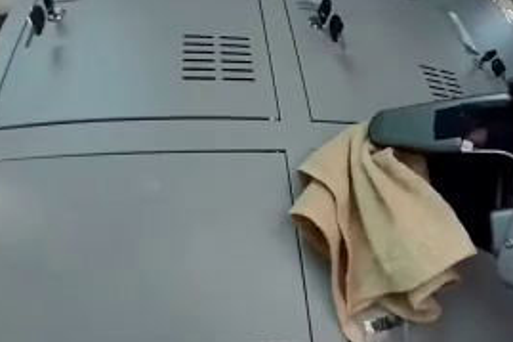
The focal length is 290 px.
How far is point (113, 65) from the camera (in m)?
0.229
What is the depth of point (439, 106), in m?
0.152
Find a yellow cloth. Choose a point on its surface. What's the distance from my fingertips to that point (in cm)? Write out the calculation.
Where the fingertips would meet: at (282, 339), depth ≈ 11.0 cm
Yellow cloth: at (361, 190), depth ≈ 19.2 cm
Forward = object depth - fingertip depth = 19.2 - 11.0 = 8.2 cm
Right of the fingertips ≈ 6.0 cm
Down from the fingertips ≈ -6.5 cm
Total distance = √(forward² + right² + down²) = √(8.2² + 6.0² + (-6.5)²) = 12.1 cm
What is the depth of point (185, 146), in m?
0.221
